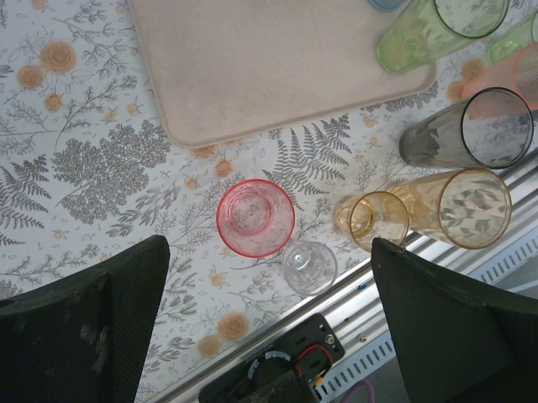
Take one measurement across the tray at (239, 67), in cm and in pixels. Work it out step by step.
Real span ~ 38.8 cm
Edge pixels: (150, 73), (435, 73)
Apparent span = 435 - 150 = 285 px
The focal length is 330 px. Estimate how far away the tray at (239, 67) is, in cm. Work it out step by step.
Depth = focal length * real span / apparent span = 330 * 38.8 / 285 = 44.9 cm
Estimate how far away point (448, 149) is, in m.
0.352
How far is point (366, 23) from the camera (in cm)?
44.8
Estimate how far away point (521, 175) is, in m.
0.492
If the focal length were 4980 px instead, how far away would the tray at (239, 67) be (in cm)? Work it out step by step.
Depth = focal length * real span / apparent span = 4980 * 38.8 / 285 = 678.0 cm
